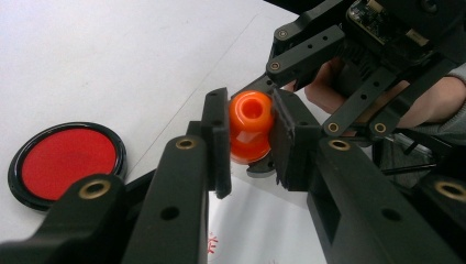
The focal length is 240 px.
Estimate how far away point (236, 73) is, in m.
0.284
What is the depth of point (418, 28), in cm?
11.2
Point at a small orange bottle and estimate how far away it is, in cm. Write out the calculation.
Pixel: (251, 118)
Edges: (250, 90), (252, 161)
Size in pixels = √((252 − 250)² + (161 − 90)²) = 71 px
Real size ≈ 3.0 cm
Distance = focal length × real size ÷ size in pixels = 240 × 3.0 ÷ 71 = 10.1 cm
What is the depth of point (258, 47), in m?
0.327
